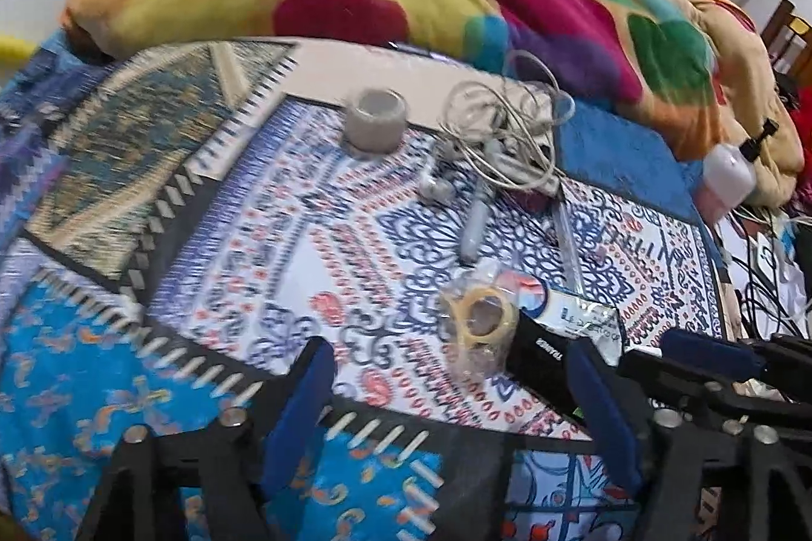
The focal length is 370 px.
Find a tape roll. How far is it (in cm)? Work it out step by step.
Location: (374, 114)
Edge pixels: (344, 119), (407, 122)
Span in the image = √((407 - 344)² + (122 - 119)²) = 63 px
Physical span ≈ 3.6 cm
Distance = focal length · physical span / span in the image = 370 · 3.6 / 63 = 21.1 cm
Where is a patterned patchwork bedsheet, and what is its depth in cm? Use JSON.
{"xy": [203, 229], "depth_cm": 15.8}
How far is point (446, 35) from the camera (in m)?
0.318
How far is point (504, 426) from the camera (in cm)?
14.2
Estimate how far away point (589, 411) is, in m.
0.094
